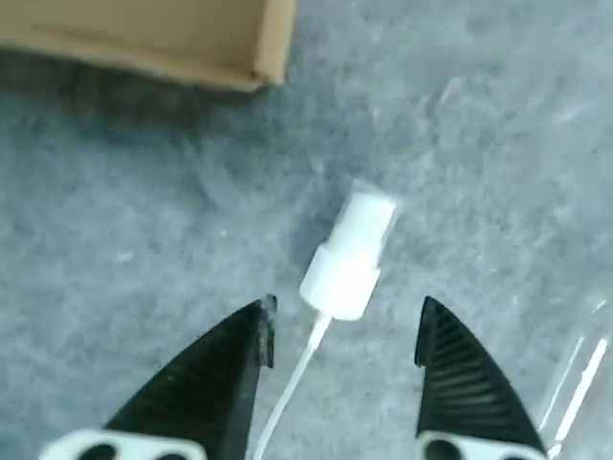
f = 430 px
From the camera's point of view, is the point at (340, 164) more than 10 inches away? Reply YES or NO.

NO.

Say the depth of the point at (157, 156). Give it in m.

~0.143 meters.

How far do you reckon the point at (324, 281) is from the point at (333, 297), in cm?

~0.6 centimeters.

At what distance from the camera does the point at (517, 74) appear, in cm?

~13.5 centimeters.

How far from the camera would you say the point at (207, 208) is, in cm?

~14.8 centimeters.

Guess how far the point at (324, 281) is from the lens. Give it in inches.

~5.6 inches.

